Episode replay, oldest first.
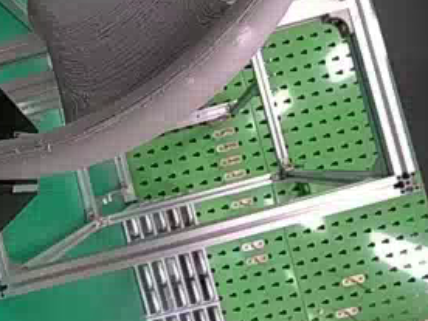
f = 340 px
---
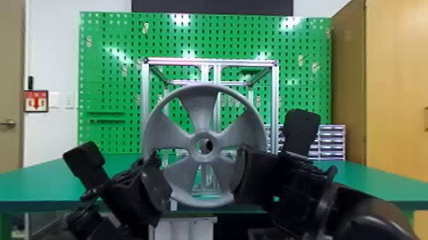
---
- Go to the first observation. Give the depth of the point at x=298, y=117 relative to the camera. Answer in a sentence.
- The point at x=298, y=117 sits about 119.6 cm away.
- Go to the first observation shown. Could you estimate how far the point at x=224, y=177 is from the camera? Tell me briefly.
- 116.9 cm.
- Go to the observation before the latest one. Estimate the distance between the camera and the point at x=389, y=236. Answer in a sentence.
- It's roughly 122.3 cm from the lens.
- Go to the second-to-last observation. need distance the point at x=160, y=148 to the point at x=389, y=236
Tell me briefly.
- About 84.5 cm, straight-line.
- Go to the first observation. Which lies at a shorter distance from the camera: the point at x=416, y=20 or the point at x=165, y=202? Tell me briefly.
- Should be the point at x=165, y=202.
